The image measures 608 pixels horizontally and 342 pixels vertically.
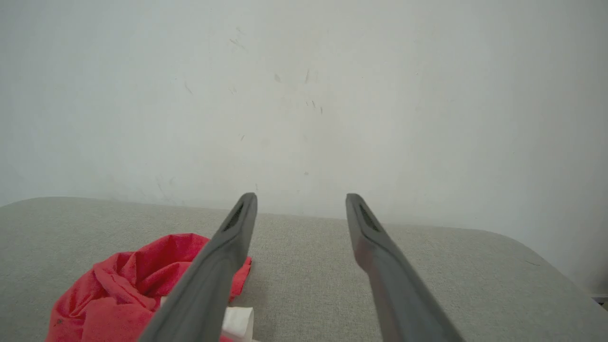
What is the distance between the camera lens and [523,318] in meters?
0.258

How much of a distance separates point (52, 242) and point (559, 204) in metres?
1.011

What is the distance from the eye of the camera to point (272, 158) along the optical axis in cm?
55.8

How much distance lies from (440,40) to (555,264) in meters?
0.675

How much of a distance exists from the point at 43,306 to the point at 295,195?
45.0 cm

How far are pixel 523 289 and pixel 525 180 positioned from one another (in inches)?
13.06

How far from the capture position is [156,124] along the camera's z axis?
1.807 ft

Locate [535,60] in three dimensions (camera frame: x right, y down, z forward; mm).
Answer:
(453, -213, 428)

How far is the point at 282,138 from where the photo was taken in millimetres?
536

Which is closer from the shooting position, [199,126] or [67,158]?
[199,126]

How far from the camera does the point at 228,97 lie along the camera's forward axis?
1.682ft

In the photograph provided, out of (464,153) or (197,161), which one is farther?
(197,161)

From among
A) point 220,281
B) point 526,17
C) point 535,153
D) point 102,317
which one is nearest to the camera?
point 220,281

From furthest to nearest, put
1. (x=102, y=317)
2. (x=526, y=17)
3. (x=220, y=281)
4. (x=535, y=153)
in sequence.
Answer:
1. (x=535, y=153)
2. (x=526, y=17)
3. (x=102, y=317)
4. (x=220, y=281)

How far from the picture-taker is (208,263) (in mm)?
73

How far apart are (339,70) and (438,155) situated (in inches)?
11.27

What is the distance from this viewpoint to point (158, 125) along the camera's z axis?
551 mm

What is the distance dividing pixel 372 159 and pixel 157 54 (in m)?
0.518

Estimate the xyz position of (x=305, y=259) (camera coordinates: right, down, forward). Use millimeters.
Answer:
(5, 126, 330)

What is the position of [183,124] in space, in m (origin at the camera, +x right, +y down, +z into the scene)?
(-0.275, -0.106, 0.546)

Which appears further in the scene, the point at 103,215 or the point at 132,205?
the point at 132,205

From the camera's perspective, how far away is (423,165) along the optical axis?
1.736ft

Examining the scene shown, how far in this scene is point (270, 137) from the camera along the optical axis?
0.538m
